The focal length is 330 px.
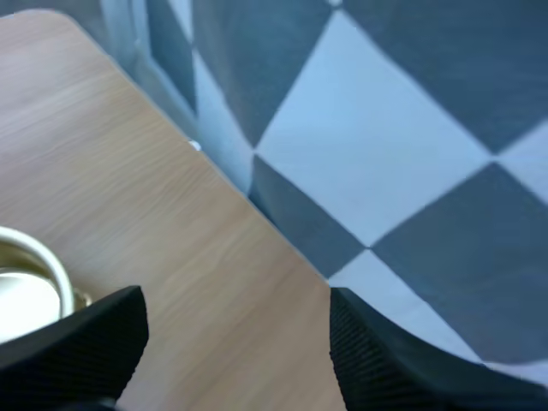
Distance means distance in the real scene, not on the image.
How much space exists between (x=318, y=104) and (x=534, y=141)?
0.515 ft

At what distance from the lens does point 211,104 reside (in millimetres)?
418

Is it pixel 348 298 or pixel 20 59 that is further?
pixel 20 59

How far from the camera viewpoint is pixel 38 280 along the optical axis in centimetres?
31.5

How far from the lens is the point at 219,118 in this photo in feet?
1.360

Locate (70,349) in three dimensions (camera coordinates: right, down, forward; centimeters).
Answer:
(-4.7, 3.2, 7.5)

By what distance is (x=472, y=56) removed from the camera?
0.192 metres

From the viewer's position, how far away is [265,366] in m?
0.339

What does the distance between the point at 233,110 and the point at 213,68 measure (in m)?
0.051

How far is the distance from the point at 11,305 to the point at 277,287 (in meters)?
0.256

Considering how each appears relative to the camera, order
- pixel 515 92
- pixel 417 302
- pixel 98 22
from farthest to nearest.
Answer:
pixel 98 22 → pixel 417 302 → pixel 515 92

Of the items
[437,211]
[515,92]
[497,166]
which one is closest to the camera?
[515,92]

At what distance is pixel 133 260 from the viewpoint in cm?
34.7

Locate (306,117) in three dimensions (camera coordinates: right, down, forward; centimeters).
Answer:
(2.7, -8.3, 30.2)

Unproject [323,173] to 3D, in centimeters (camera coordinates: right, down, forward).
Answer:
(4.6, -3.5, 32.3)

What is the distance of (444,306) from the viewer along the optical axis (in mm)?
307

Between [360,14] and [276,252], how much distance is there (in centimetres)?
25.2

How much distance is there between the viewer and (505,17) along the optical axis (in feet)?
0.568

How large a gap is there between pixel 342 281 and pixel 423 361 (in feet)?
1.065

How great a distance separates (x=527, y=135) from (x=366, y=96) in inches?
4.23

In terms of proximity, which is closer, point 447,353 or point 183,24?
point 447,353

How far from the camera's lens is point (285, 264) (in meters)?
0.385

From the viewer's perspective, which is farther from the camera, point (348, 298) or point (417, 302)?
point (417, 302)
